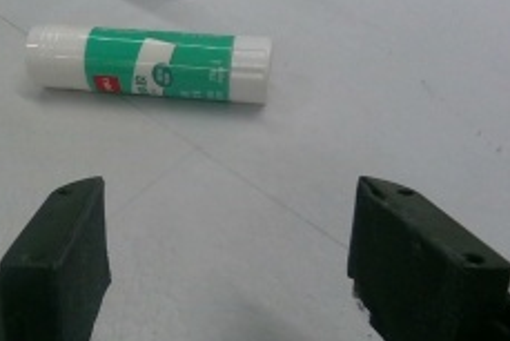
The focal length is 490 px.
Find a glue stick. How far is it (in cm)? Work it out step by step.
Position in the image: (99, 59)
Endpoints: (26, 56), (269, 71)
Apparent span = sqrt((269 - 26)^2 + (71 - 56)^2) = 243 px
Real span ≈ 9.5 cm
Depth = focal length * real span / apparent span = 490 * 9.5 / 243 = 19.2 cm
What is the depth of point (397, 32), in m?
0.217
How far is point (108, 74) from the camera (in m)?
0.188
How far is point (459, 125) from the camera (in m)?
0.181
